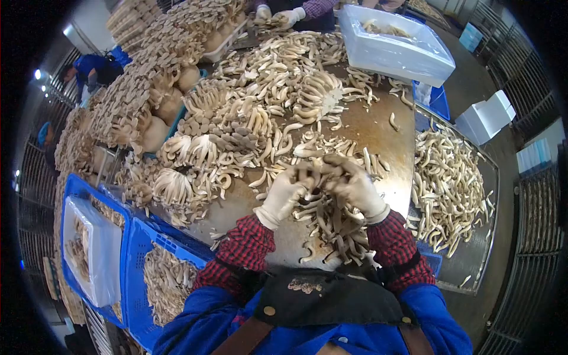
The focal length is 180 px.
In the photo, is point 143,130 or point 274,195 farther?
point 143,130

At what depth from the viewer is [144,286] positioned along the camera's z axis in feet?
1.599

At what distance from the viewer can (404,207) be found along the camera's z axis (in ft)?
1.627

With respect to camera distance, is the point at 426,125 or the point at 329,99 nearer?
the point at 329,99

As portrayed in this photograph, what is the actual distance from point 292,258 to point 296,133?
15.59 inches

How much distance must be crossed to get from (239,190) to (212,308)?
0.401m

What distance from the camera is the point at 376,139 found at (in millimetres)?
561

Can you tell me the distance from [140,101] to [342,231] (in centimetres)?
72.5

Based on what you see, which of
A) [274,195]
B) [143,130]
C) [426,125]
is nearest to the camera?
[274,195]

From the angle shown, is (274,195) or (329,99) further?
(329,99)

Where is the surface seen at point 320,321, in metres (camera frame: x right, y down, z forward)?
(0.035, 0.164, 0.175)

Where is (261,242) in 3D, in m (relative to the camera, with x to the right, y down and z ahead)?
(-0.056, 0.107, 0.330)

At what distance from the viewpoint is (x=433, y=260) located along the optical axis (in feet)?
2.848

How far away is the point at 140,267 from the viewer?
481mm

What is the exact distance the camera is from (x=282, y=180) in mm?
367

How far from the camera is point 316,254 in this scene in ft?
1.624

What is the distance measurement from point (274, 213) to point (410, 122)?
2.036ft

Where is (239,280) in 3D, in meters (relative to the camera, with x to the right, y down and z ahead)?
(-0.102, 0.186, 0.314)

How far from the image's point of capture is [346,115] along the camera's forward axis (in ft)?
1.940

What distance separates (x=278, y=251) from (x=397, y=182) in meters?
0.432

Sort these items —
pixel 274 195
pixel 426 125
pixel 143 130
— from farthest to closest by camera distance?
1. pixel 426 125
2. pixel 143 130
3. pixel 274 195

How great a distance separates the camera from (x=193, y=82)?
59.4cm

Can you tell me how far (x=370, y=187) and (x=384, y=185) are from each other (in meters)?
0.239
